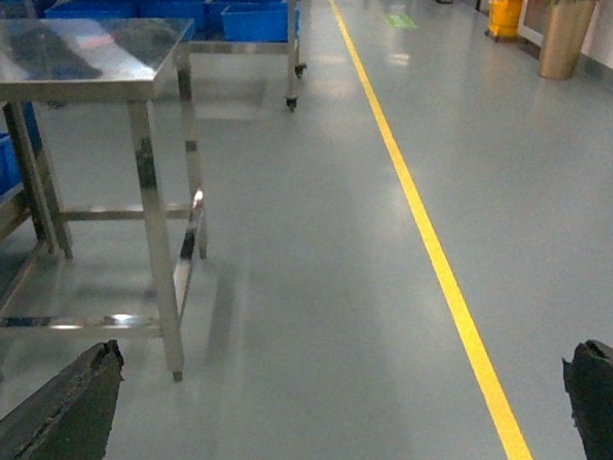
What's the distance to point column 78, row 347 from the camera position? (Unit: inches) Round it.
Depth: 60 in.
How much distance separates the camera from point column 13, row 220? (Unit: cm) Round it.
Its depth is about 171 cm.
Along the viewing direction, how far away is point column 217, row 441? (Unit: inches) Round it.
It's 50 in away.
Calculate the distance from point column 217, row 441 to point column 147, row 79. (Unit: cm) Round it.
81 cm
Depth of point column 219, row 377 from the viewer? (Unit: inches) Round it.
Depth: 56 in.
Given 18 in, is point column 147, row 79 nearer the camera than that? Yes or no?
no
